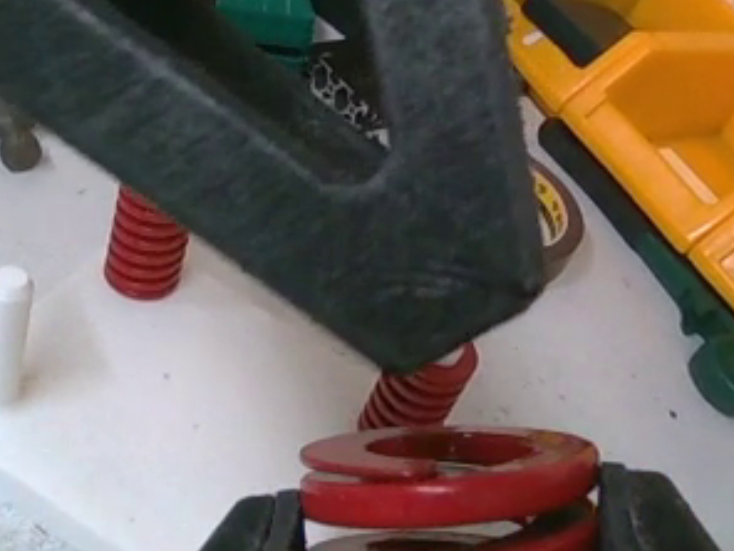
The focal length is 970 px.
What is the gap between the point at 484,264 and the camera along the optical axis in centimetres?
7.9

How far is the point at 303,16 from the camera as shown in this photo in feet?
1.69

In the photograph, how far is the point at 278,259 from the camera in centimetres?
8.3

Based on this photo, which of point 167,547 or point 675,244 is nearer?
point 167,547

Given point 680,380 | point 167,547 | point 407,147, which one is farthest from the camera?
point 680,380

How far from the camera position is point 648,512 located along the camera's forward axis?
81 mm

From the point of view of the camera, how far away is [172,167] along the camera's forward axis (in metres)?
0.08

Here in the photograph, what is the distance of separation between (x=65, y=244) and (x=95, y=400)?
0.283 ft

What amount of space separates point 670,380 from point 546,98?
0.19 meters

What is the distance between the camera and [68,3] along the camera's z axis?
0.08 metres

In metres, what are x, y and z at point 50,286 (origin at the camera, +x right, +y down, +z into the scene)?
(-0.125, 0.004, 0.390)

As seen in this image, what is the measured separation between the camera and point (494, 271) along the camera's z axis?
0.259 ft

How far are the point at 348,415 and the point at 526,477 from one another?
309 millimetres

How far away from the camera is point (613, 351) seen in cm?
47.6

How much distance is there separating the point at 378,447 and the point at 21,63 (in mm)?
60

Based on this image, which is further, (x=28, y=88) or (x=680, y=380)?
(x=680, y=380)

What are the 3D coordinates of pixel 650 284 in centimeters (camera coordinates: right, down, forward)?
(15.7, 0.4, 52.4)

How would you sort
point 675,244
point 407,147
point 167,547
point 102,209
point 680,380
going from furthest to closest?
point 675,244 → point 680,380 → point 102,209 → point 167,547 → point 407,147

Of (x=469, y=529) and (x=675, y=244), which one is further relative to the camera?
(x=675, y=244)

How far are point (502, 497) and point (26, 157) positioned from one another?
15.06 inches

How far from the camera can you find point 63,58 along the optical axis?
80 millimetres

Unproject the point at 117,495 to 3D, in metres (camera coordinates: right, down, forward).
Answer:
(-0.082, 0.072, 0.329)

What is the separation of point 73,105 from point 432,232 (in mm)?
32
